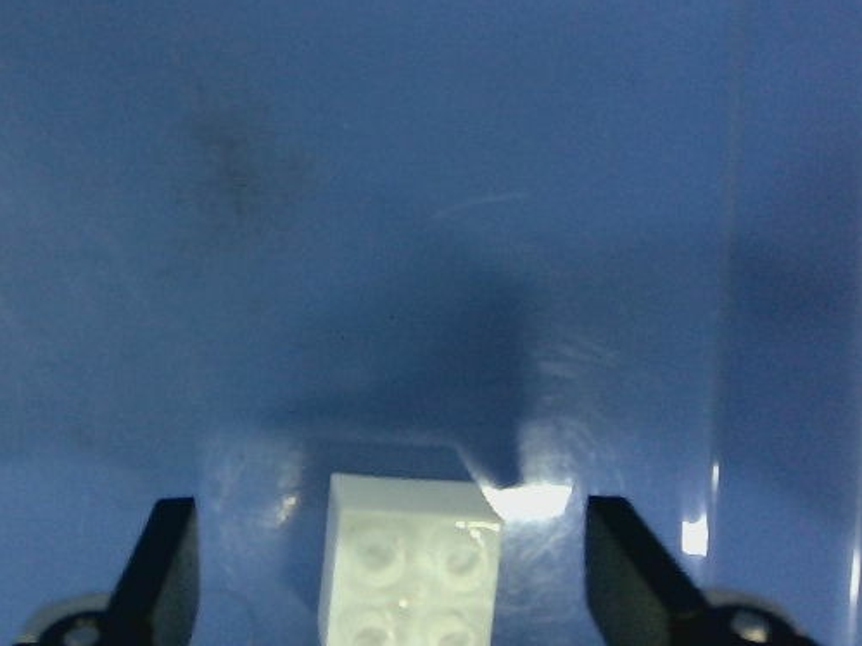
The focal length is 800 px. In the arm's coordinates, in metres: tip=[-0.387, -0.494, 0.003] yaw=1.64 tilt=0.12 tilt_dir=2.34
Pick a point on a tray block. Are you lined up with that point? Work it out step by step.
Tray block: pixel (410, 567)
Going straight down, the gripper lands at: (396, 521)
Gap right in the picture ≈ 0.001 m
Gap up in the picture ≈ -0.006 m
Picture right, in the arm's axes = (cos(yaw), sin(yaw)) = (cos(1.64), sin(1.64)) = (-0.069, 0.998)
Picture up, in the arm's axes = (-sin(yaw), cos(yaw)) = (-0.998, -0.069)
Move = gap right × picture right + gap up × picture up = 0.001 × (-0.069, 0.998) + (-0.006) × (-0.998, -0.069) = (0.006, 0.001) m
Target = tip + move = (-0.387, -0.494) + (0.006, 0.001) = (-0.381, -0.493) m
Length of the move = √(0.006² + 0.001²) = 0.006 m
Lined up (within 0.02 m)? 0.006 < 0.02, so yes
